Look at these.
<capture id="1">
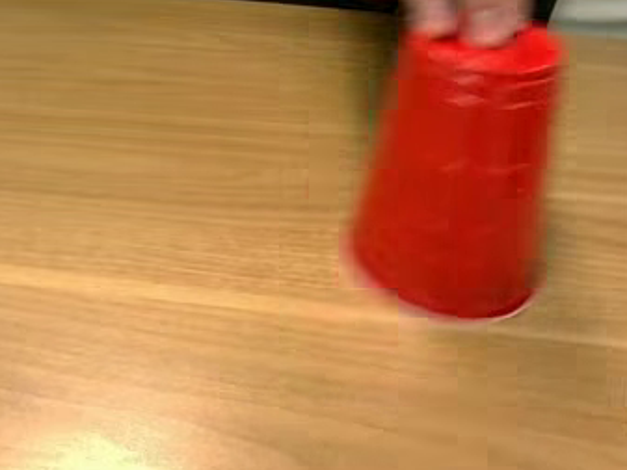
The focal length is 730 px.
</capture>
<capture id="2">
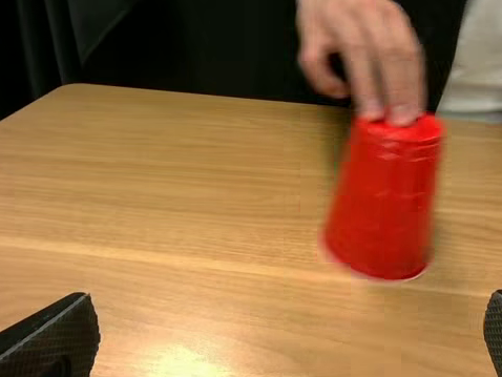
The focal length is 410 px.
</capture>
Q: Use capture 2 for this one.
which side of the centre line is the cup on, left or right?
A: Right.
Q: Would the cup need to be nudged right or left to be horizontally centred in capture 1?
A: Left.
